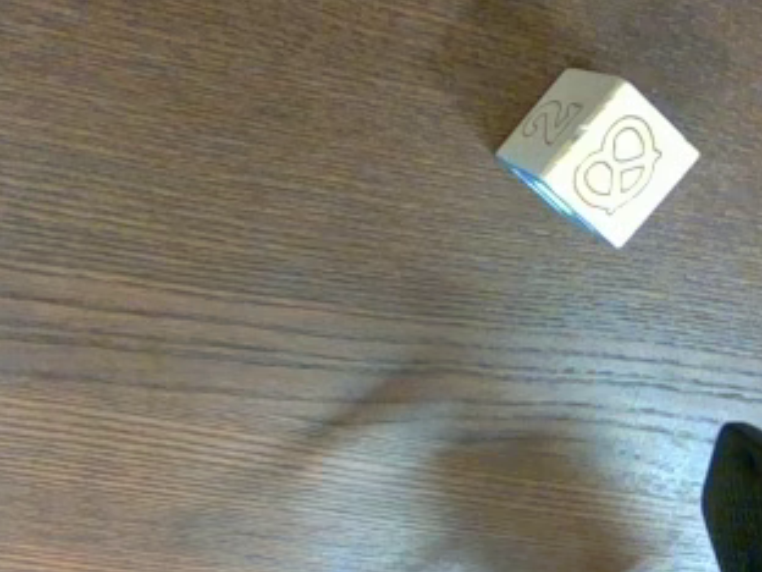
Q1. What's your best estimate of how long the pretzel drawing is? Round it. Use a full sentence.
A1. The real-world length of the pretzel drawing comes to approximately 2 centimetres.

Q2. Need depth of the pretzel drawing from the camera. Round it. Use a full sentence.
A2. The image puts the pretzel drawing at a depth of 19 centimetres.

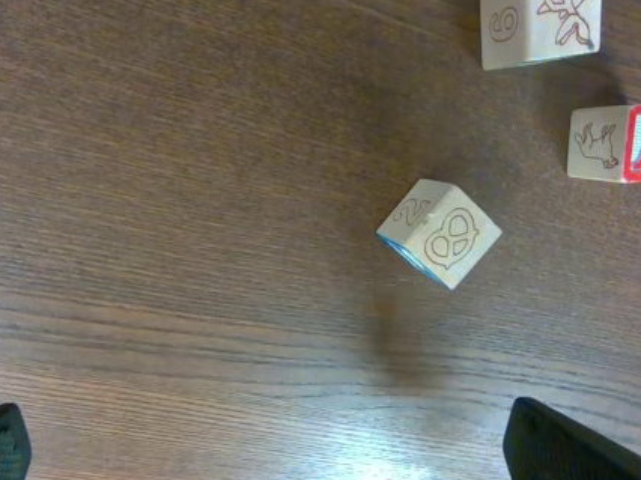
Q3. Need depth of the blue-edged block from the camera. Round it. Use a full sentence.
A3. The image puts the blue-edged block at a depth of 19 centimetres.

